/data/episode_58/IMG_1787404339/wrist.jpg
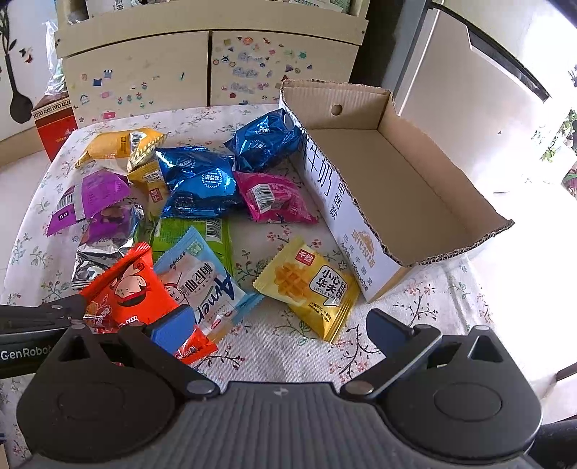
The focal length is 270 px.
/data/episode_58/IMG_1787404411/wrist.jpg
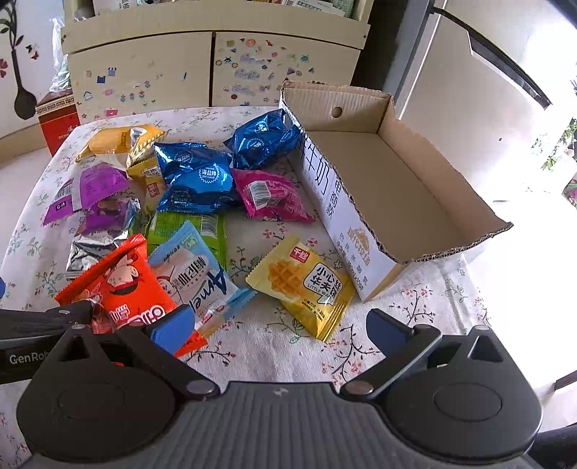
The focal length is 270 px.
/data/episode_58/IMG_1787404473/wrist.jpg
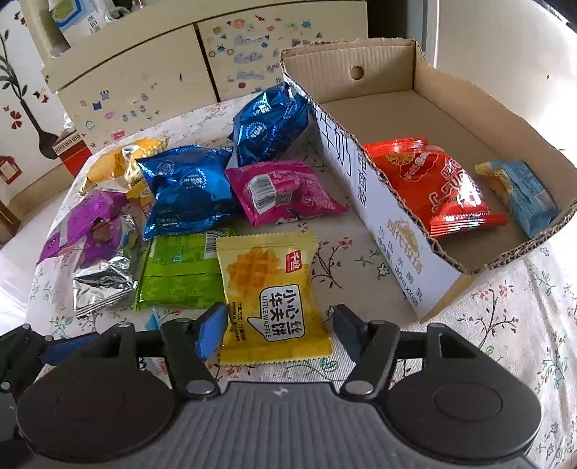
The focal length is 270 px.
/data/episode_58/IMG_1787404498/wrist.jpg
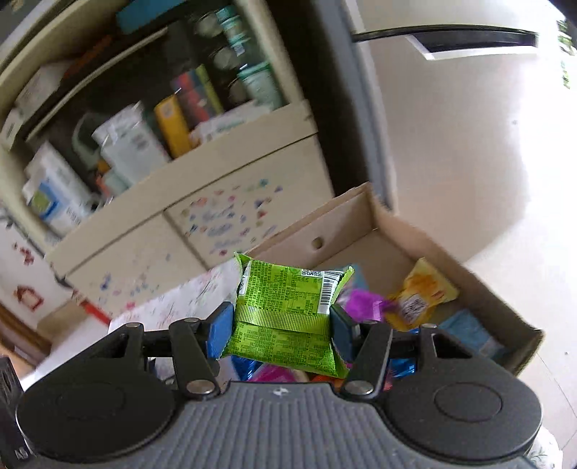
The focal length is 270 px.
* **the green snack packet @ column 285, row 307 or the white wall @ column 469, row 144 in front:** green snack packet
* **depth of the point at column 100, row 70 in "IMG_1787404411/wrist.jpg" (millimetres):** 305
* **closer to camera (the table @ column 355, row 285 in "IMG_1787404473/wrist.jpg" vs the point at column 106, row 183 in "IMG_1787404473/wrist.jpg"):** table @ column 355, row 285 in "IMG_1787404473/wrist.jpg"
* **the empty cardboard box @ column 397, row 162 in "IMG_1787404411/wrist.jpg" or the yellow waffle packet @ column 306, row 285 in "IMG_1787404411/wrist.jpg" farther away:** empty cardboard box
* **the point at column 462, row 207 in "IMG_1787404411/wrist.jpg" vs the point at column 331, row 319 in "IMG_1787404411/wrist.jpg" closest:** point at column 331, row 319 in "IMG_1787404411/wrist.jpg"
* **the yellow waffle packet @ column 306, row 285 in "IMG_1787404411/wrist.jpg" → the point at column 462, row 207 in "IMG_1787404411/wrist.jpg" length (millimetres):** 243
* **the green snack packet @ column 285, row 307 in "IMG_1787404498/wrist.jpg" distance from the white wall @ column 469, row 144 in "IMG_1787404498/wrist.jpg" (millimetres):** 431
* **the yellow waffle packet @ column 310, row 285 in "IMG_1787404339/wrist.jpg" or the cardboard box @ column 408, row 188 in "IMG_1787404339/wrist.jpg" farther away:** cardboard box
